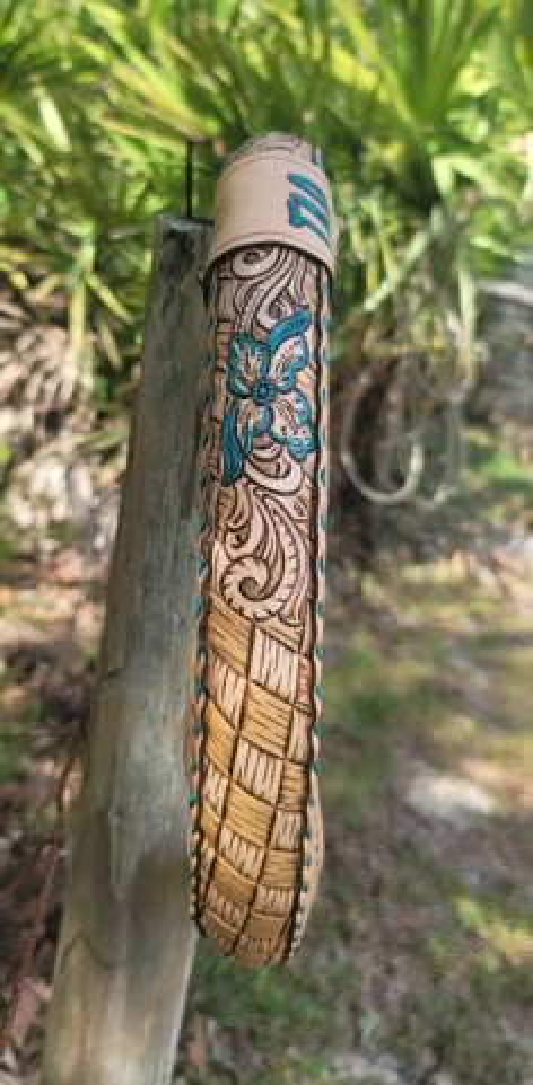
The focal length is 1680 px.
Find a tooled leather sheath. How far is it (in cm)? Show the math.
Position in the image: (263, 556)
Opposite edges: (249, 962), (276, 136)
Span in the image = √((276 − 249)² + (962 − 136)²) = 826 px
Actual span ≈ 33.0 cm
Distance = focal length × actual span ÷ span in the image = 1680 × 33.0 ÷ 826 = 67.1 cm
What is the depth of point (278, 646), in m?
0.659
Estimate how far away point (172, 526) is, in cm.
79.3
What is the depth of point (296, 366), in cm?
67.7
